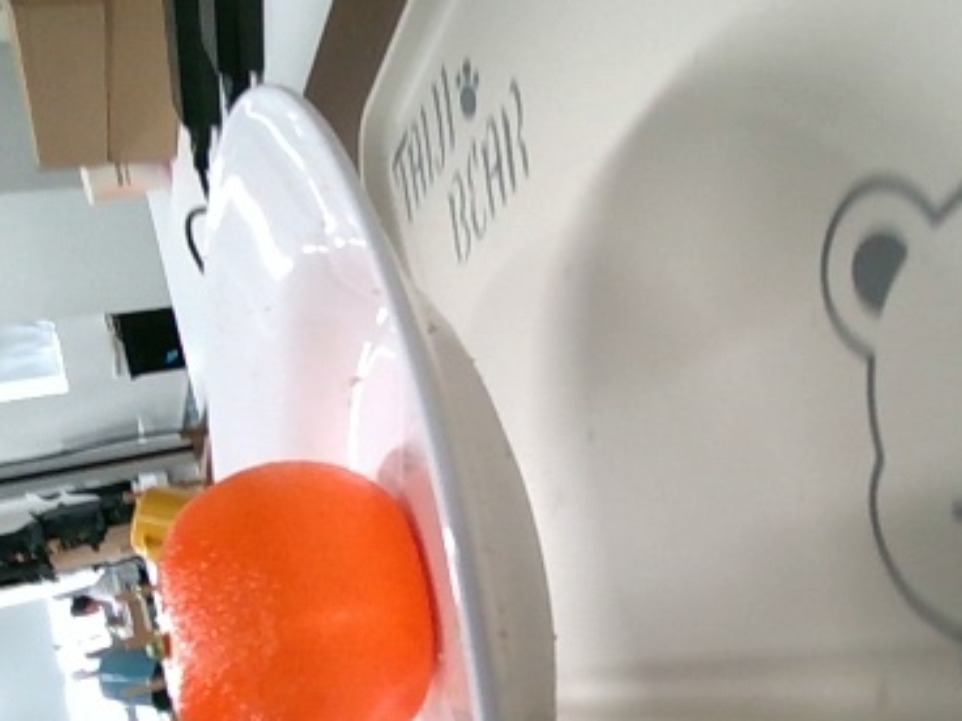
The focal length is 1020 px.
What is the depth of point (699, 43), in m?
0.238
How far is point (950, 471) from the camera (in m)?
0.195
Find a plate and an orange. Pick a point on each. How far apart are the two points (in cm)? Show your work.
Plate: pixel (333, 361), depth ≈ 25.5 cm
Orange: pixel (294, 565), depth ≈ 21.8 cm
Difference across the image ≈ 4.8 cm
Depth difference = 25.5 − 21.8 = 3.7 cm
Distance = √(difference across the image² + depth difference²) = √(4.8² + 3.7²) = 6.1 cm
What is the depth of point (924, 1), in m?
0.180
